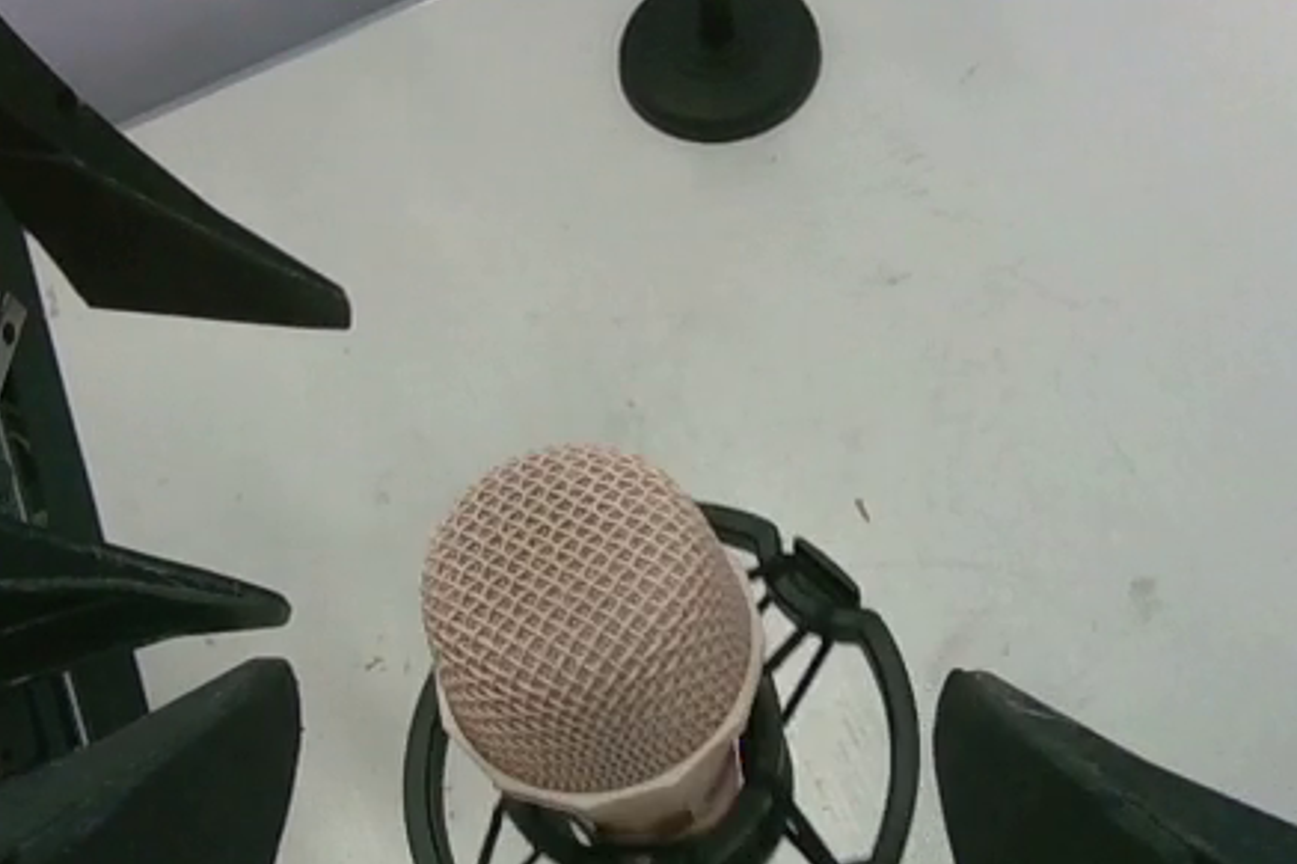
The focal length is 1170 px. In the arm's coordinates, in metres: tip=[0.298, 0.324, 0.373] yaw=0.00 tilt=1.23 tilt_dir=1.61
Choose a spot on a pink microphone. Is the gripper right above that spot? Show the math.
Pink microphone: pixel (595, 624)
Where the gripper would land: (628, 719)
Error right in the image ≈ -0.004 m
Error up in the image ≈ 0.012 m
Image right, in the arm's axes = (cos(yaw), sin(yaw)) = (cos(0.00), sin(0.00)) = (1.000, 0.000)
Image up, in the arm's axes = (-sin(yaw), cos(yaw)) = (0.000, 1.000)
Move = error right × image right + error up × image up = -0.004 × (1.000, 0.000) + 0.012 × (0.000, 1.000) = (-0.004, 0.012) m
Goal = tip + move = (0.298, 0.324) + (-0.004, 0.012) = (0.294, 0.336) m
Distance to move = √((-0.004)² + 0.012²) = 0.013 m
Lined up (within 0.02 m)? 0.013 < 0.02, so yes
